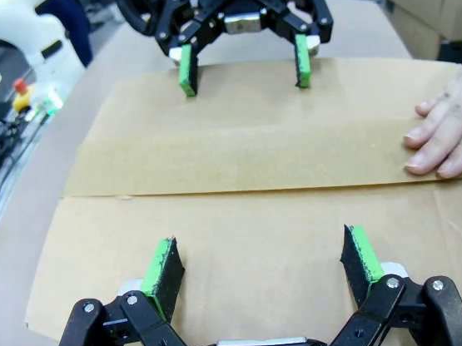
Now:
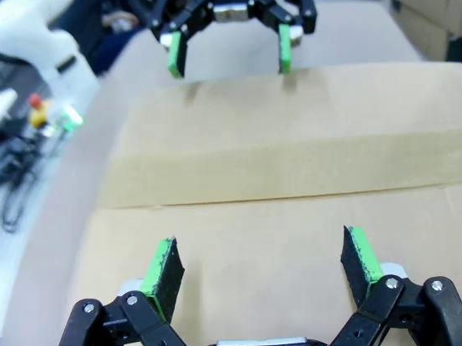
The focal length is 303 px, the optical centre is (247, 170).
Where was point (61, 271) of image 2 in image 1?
[31, 259]
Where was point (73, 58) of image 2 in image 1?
[59, 43]
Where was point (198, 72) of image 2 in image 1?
hidden
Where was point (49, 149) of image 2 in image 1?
[29, 133]
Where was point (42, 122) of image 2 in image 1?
[24, 106]
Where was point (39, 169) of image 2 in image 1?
[18, 153]
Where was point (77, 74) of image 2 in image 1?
[62, 59]
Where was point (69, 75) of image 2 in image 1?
[54, 60]
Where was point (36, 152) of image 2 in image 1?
[16, 136]
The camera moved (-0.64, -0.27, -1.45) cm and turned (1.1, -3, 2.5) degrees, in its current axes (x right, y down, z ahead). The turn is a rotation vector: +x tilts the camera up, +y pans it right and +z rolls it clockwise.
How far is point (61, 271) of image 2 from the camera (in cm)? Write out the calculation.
In image 1: (31, 259)
Lens distortion: too large to triangulate
Depth by eye ~ 31.2 cm
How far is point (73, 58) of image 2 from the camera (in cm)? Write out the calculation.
In image 1: (59, 43)
Lens distortion: too large to triangulate
Depth by eye ~ 57.3 cm
